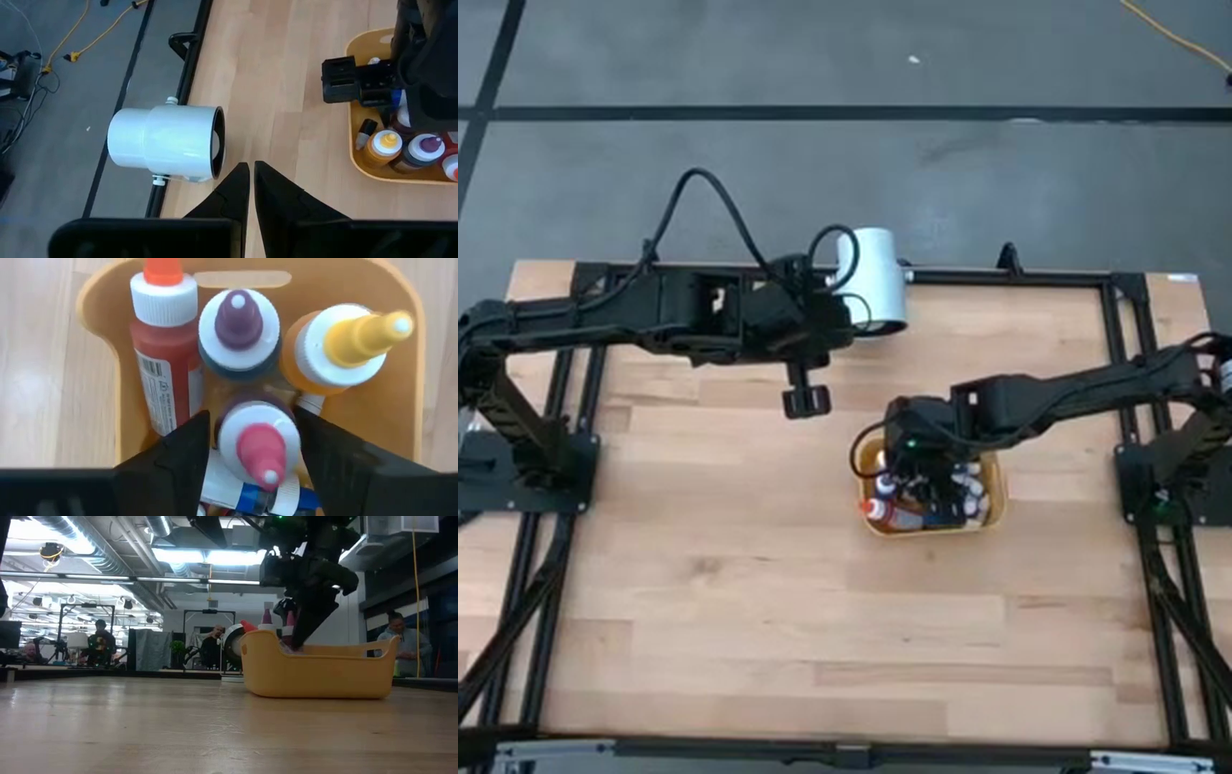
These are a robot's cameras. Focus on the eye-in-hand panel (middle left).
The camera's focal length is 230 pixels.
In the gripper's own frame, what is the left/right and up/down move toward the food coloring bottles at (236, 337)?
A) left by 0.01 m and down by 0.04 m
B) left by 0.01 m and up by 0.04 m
B
